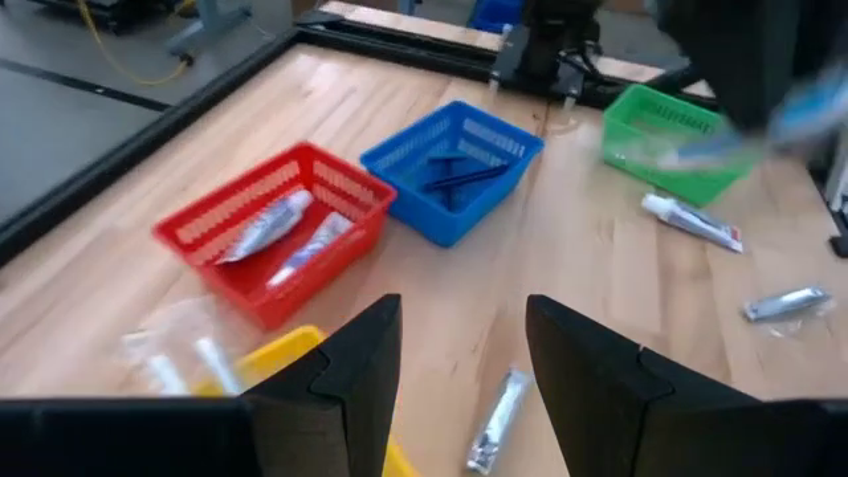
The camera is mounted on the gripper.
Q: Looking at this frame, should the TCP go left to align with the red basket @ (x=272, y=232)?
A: Yes
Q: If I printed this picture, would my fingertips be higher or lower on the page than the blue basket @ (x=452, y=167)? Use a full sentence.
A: In the picture, the fingertips appear lower than the blue basket @ (x=452, y=167).
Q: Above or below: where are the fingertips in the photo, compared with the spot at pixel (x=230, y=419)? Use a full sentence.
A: In the photo, the fingertips are above the spot at pixel (x=230, y=419).
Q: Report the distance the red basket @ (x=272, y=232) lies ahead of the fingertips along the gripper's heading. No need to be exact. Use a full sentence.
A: Only counting the approach direction, the red basket @ (x=272, y=232) is forward of the fingertip plane by 0.24 metres.
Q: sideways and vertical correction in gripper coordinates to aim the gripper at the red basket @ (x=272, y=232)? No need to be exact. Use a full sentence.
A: The sideways and vertical offset from the gripper's axis to the red basket @ (x=272, y=232) is 0.14 metres left and 0.06 metres down.
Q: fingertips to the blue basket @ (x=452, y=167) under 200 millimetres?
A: No
